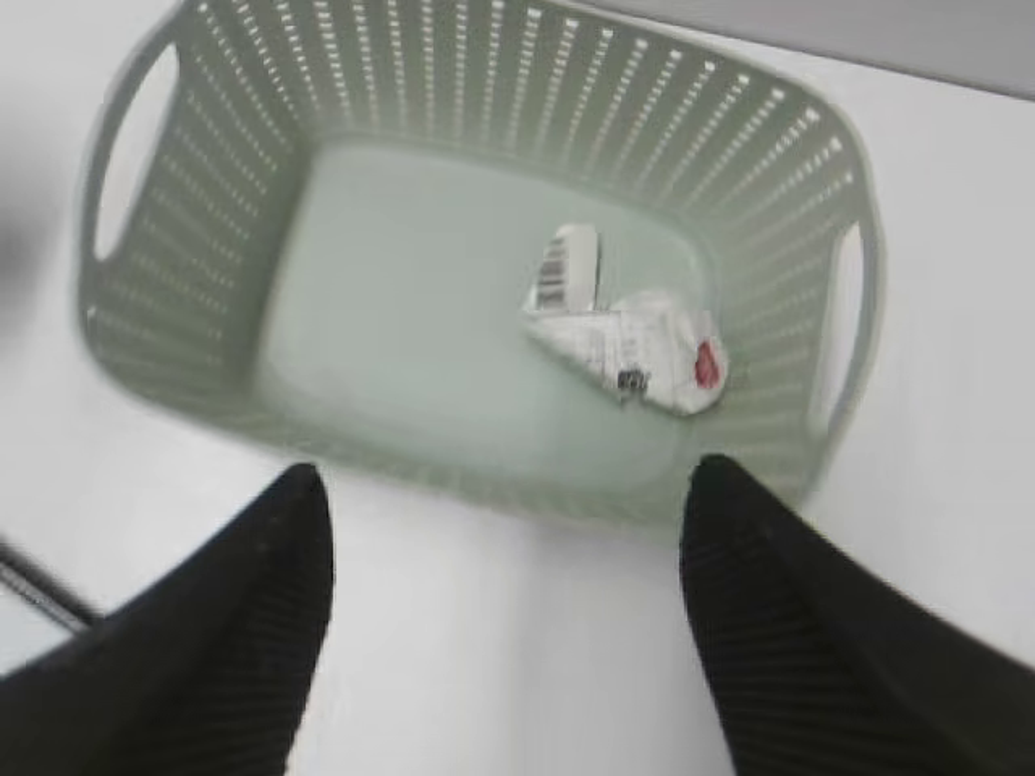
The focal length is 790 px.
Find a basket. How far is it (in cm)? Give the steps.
Position in the image: (367, 168)
Opposite edges: (97, 138), (872, 348)
Size in pixels = √((872 - 97)² + (348 - 138)²) = 803 px
True size ≈ 29.8 cm
Distance from the camera = focal length · true size / size in pixels = 790 · 29.8 / 803 = 29.3 cm
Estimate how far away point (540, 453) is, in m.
0.289
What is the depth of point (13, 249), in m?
0.281
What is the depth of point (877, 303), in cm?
31.0
